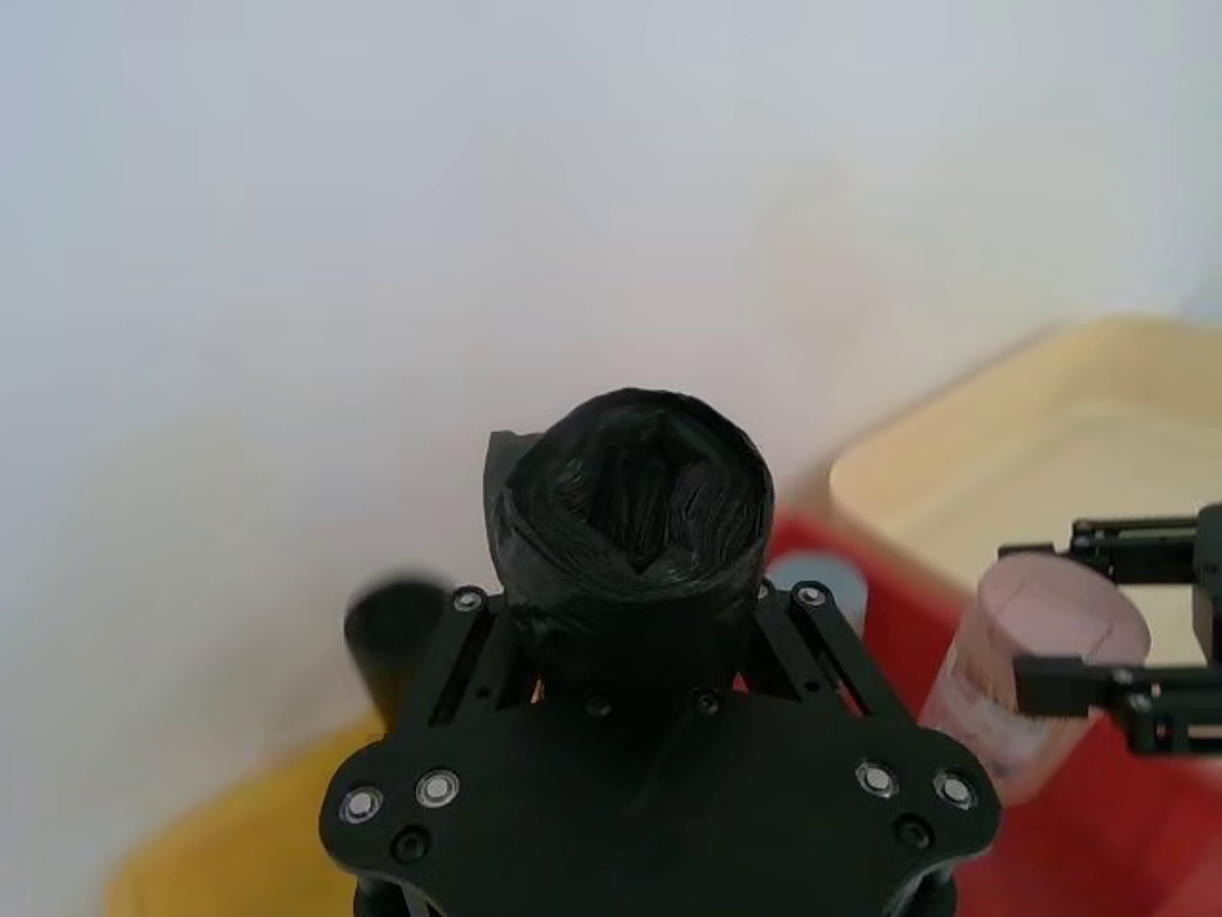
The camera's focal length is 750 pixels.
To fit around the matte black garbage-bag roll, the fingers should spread 5 cm.
